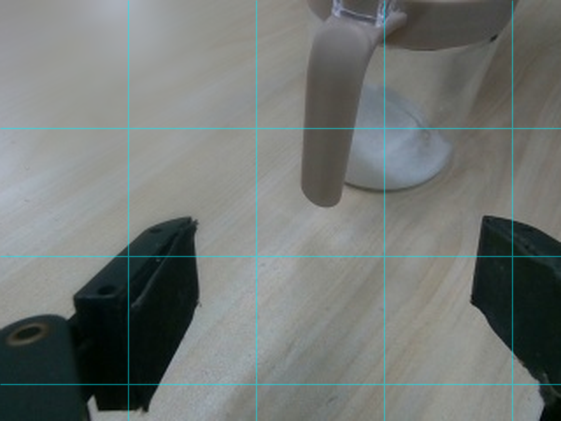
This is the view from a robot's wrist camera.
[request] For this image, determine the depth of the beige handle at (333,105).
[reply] I'd say 4.8 inches.
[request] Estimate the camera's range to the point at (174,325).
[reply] Around 3.4 inches.
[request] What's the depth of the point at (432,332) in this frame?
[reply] Depth: 5.7 inches.
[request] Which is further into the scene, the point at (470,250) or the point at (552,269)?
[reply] The point at (470,250) sits farther back.
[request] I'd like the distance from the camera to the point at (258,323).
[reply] It's about 5.9 inches away.
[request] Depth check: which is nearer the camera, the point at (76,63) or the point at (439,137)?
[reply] That would be the point at (439,137).
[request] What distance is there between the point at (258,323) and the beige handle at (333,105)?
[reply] About 3.4 inches apart.
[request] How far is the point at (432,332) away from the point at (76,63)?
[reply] My estimate is 10.9 inches.
